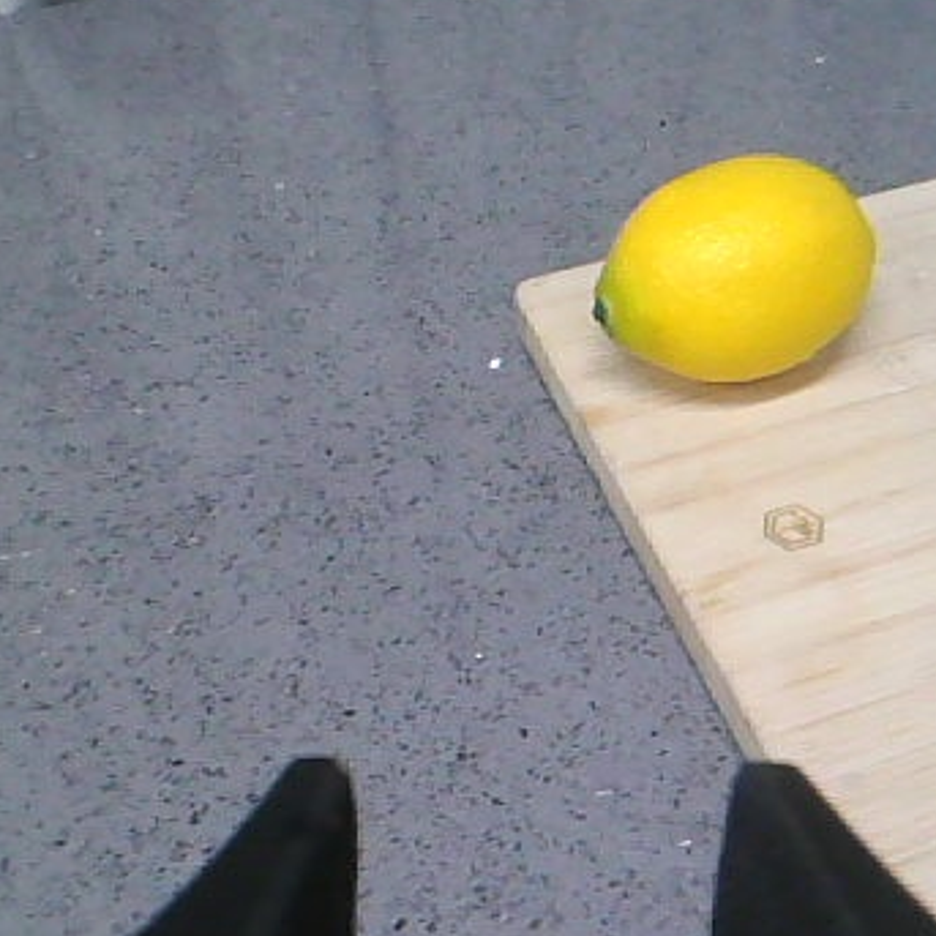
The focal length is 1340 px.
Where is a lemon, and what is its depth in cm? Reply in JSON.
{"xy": [740, 266], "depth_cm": 38.3}
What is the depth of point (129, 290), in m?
0.500
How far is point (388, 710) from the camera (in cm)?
36.4
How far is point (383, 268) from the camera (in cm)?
50.4
